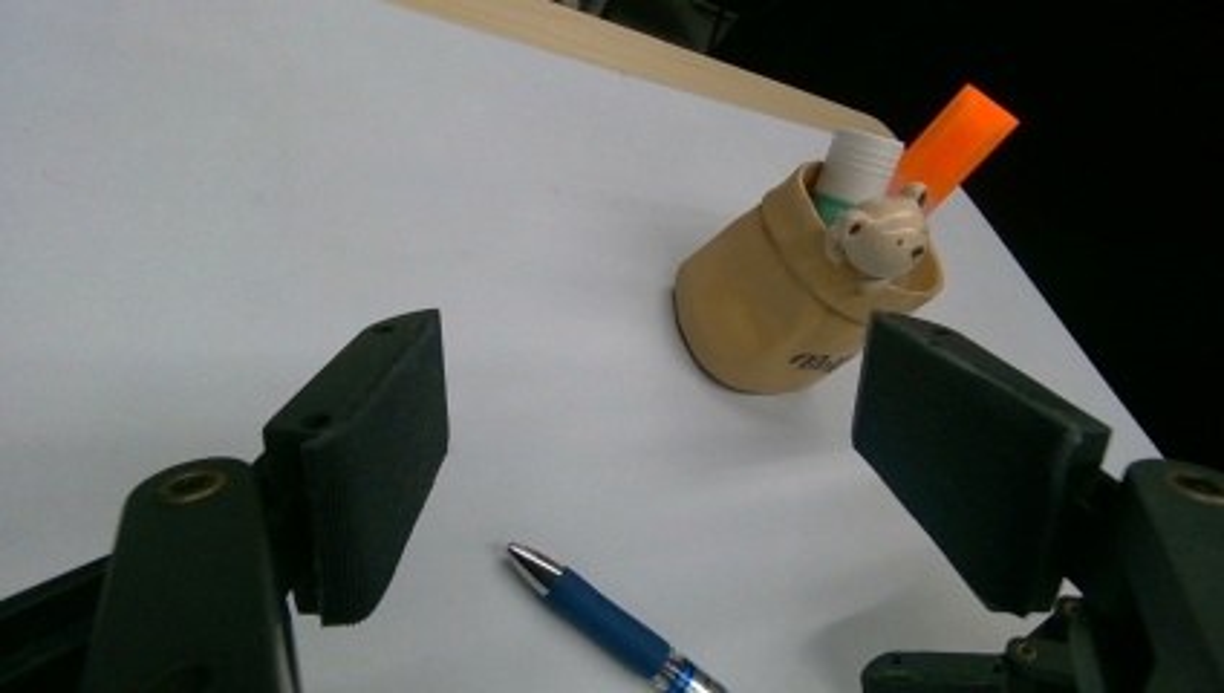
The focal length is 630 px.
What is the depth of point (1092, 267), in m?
1.009
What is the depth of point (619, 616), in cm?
17.6
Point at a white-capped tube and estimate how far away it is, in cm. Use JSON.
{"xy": [858, 163], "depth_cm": 22.9}
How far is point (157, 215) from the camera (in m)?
0.181
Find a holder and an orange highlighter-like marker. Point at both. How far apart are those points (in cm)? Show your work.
Holder: at (786, 310), depth ≈ 23.4 cm
Orange highlighter-like marker: at (954, 134), depth ≈ 23.4 cm
Difference across the image ≈ 9.2 cm
Depth difference = 23.4 − 23.4 = 0.0 cm
Total distance = √(difference across the image² + depth difference²) = √(9.2² + 0.0²) = 9.2 cm
